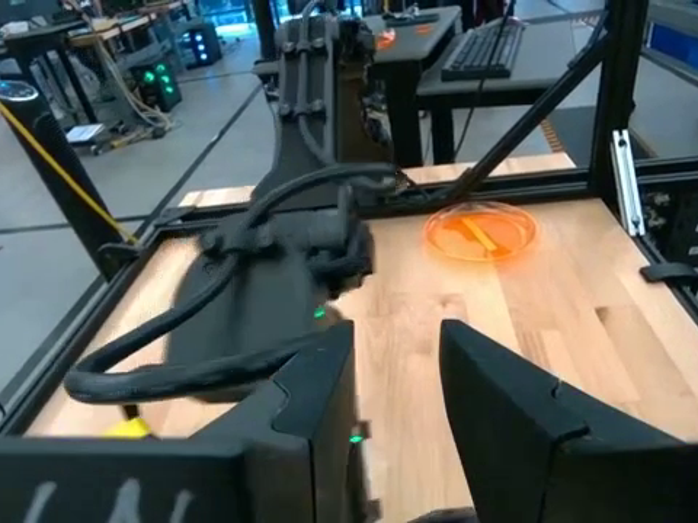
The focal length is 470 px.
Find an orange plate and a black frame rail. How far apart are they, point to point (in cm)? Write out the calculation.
Orange plate: pixel (480, 231), depth ≈ 70.1 cm
Black frame rail: pixel (623, 102), depth ≈ 65.2 cm
Difference in the image plane ≈ 25.8 cm
Depth difference = 70.1 - 65.2 = 4.9 cm
Distance = sqrt(difference in the image plane^2 + depth difference^2) = sqrt(25.8^2 + 4.9^2) = 26.3 cm
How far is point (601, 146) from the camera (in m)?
0.692
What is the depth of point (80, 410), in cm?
53.0
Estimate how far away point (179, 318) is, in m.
0.193
